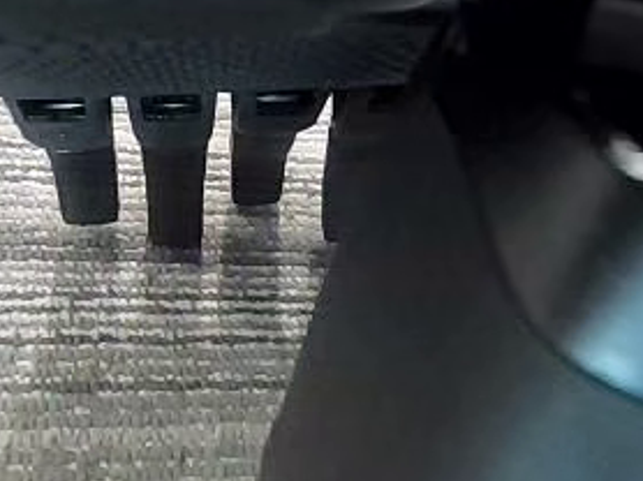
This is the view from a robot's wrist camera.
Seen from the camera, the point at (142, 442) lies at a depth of 17 cm.
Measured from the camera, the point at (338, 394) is 7 cm away.
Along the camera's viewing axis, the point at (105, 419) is 17 cm out.
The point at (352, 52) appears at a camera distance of 8 cm.
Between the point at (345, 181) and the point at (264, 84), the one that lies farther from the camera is the point at (345, 181).
